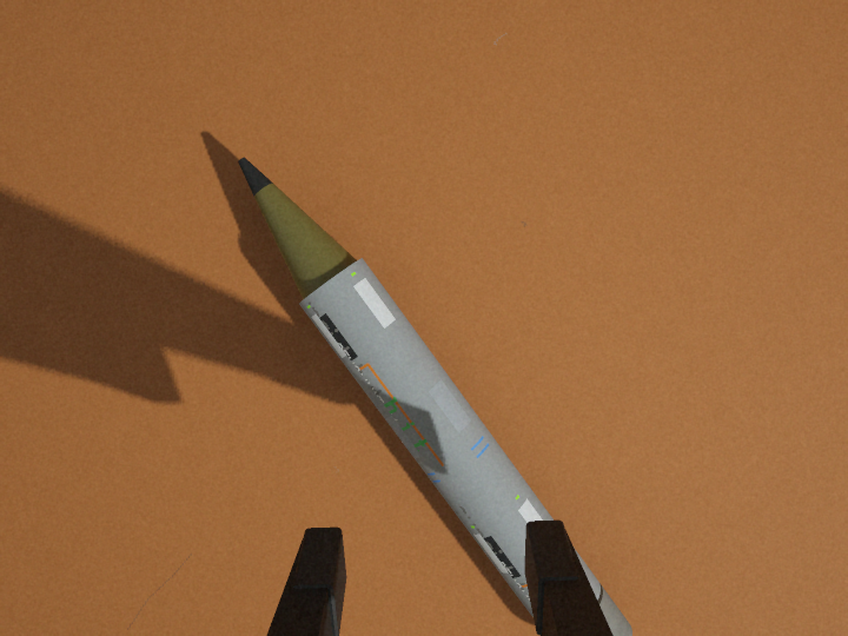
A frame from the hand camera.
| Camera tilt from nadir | 8 deg |
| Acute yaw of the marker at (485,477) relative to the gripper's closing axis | 56 deg |
